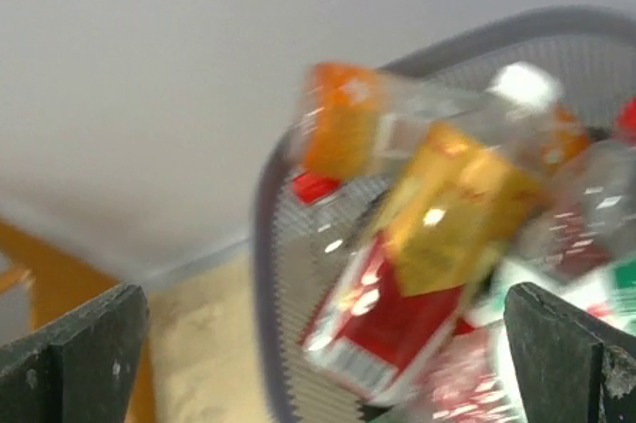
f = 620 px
**Question:** If the camera image were mistakenly flipped horizontally, would the bottle at pixel (606,214) appear to the left or right of the gripper?
**Answer:** left

**Question:** In the camera image, if the gripper moves a little to the right, is it moving toward or away from the bottle at pixel (606,214)?
**Answer:** toward

**Question:** Dragging the white cap at pixel (526,86) to the right in the image: away from the centre or toward the centre?
**Answer:** away from the centre

